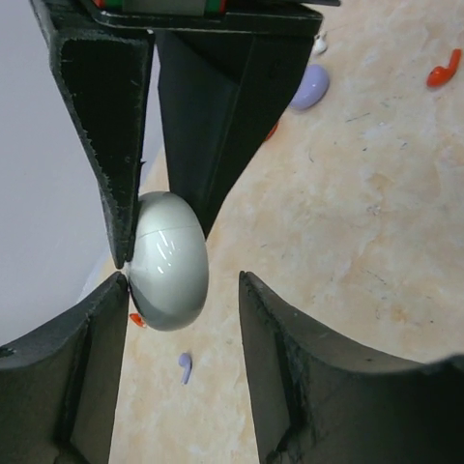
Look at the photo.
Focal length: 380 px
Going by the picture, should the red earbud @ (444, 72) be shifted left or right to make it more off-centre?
Right
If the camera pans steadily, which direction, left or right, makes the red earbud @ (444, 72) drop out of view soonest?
Left
